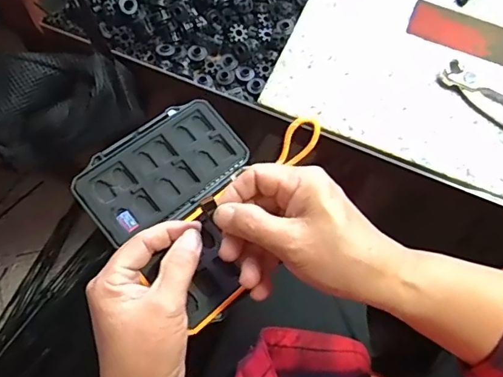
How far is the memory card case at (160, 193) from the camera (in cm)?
35.8
